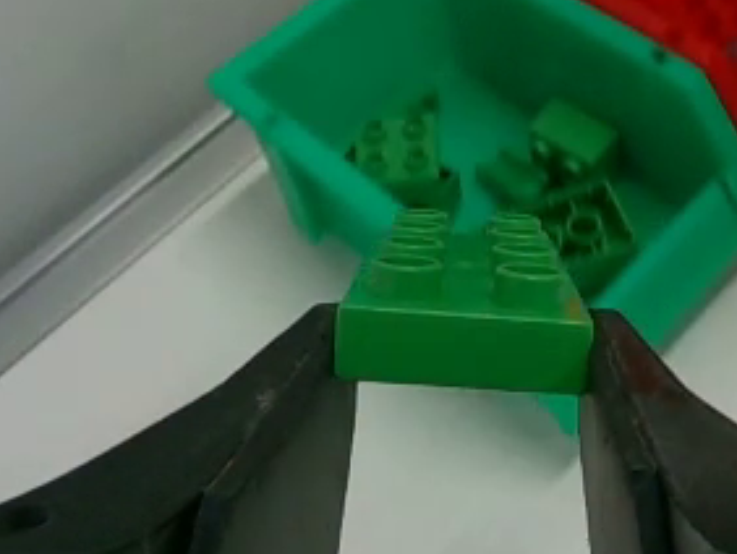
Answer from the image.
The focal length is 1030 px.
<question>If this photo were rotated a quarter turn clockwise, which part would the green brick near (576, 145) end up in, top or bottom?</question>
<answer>Bottom.</answer>
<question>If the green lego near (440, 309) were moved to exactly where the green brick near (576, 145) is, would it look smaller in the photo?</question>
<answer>Yes.</answer>
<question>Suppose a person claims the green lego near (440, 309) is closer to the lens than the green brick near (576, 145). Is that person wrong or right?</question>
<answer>Right.</answer>
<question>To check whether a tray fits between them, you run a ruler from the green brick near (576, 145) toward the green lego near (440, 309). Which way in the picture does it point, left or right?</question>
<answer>Left.</answer>
